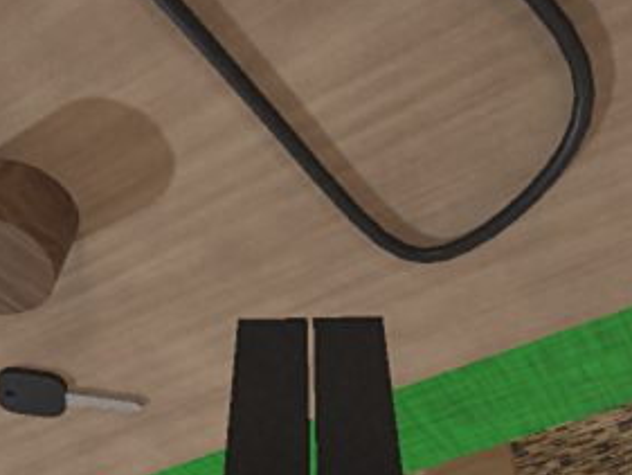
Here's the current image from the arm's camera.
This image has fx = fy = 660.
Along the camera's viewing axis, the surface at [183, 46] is 17.8 cm out.
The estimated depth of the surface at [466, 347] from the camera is 25.7 cm.
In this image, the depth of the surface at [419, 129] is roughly 19.5 cm.
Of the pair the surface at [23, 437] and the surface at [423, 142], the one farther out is the surface at [23, 437].
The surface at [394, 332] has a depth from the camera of 25.0 cm.
